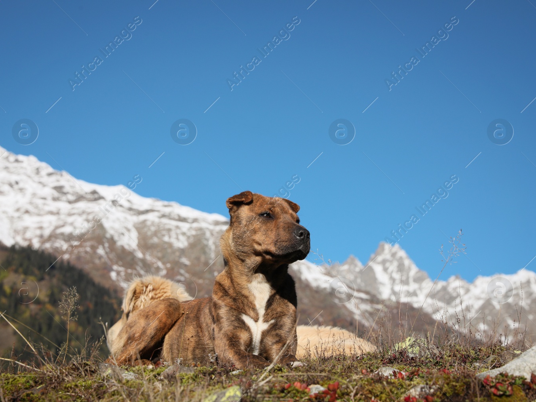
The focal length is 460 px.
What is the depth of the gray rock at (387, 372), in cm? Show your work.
Endpoints: (377, 370), (398, 372)
Physical span ≈ 24.5 cm
Span in the image = sqrt((398 - 377)^2 + (372 - 370)^2) = 21 px
Depth = focal length * physical span / span in the image = 460 * 24.5 / 21 = 536.7 cm
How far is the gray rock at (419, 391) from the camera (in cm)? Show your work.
Endpoints: (404, 395), (438, 386)
Physical span ≈ 30.6 cm
Span in the image = sqrt((438 - 404)^2 + (395 - 386)^2) = 35 px
Depth = focal length * physical span / span in the image = 460 * 30.6 / 35 = 402.2 cm
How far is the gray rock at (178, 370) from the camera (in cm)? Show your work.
Endpoints: (161, 378), (191, 367)
Physical span ≈ 32.8 cm
Span in the image = sqrt((191 - 161)^2 + (378 - 367)^2) = 32 px
Depth = focal length * physical span / span in the image = 460 * 32.8 / 32 = 471.5 cm
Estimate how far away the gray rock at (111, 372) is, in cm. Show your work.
Endpoints: (98, 367), (122, 374)
Physical span ≈ 24.6 cm
Span in the image = sqrt((122 - 98)^2 + (374 - 367)^2) = 25 px
Depth = focal length * physical span / span in the image = 460 * 24.6 / 25 = 452.6 cm
